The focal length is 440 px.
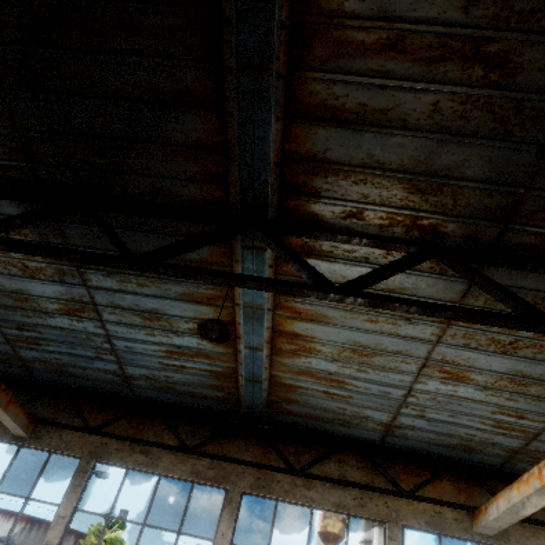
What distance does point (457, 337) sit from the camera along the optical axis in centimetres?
832

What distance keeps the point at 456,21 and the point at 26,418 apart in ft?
40.8

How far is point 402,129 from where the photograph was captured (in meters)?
5.97

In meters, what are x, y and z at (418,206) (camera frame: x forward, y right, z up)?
(6.65, 2.08, 0.88)

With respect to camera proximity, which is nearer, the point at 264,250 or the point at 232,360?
the point at 264,250

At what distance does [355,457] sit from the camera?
1152 cm

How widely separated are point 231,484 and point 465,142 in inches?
367

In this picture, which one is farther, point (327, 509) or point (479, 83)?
point (327, 509)

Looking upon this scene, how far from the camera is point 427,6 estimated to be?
5.10 metres

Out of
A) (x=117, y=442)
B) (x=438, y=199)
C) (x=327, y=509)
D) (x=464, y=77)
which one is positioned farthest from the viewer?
(x=117, y=442)

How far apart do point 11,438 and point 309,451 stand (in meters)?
8.34

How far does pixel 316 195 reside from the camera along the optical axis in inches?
270

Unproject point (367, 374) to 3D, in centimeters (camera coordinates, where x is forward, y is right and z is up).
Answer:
(968, 210, -232)

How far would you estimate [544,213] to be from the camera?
250 inches

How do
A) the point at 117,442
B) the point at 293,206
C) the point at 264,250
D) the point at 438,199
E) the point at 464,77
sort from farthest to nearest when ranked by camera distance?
the point at 117,442
the point at 264,250
the point at 293,206
the point at 438,199
the point at 464,77

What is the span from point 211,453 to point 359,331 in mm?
5710

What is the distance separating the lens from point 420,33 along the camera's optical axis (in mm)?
5268

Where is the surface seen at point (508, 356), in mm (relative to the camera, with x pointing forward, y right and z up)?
(8390, 4436, -1644)

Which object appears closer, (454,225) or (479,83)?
(479,83)

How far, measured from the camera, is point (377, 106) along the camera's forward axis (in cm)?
586

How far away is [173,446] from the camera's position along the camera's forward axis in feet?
37.6

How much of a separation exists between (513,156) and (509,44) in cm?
131

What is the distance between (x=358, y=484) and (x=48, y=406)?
29.7ft
